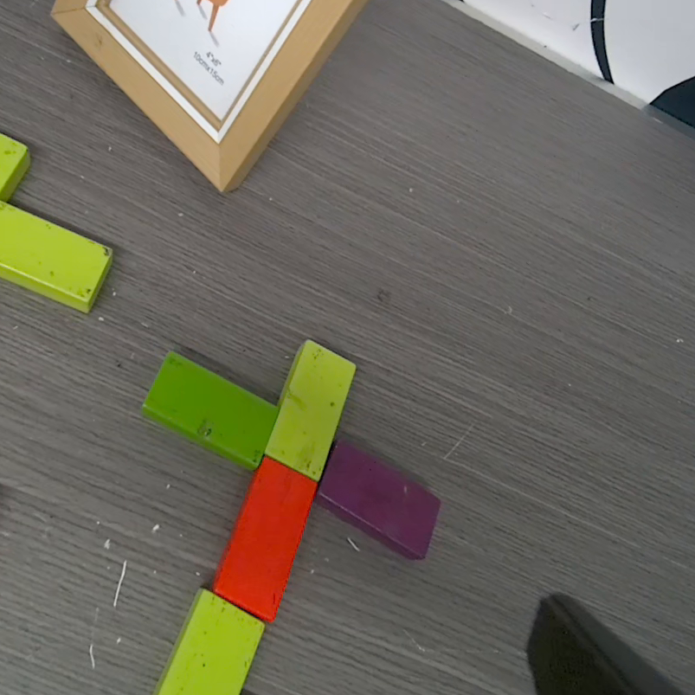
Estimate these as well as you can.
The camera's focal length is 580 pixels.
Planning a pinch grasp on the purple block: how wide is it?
1.2 inches
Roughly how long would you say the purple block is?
2.3 inches
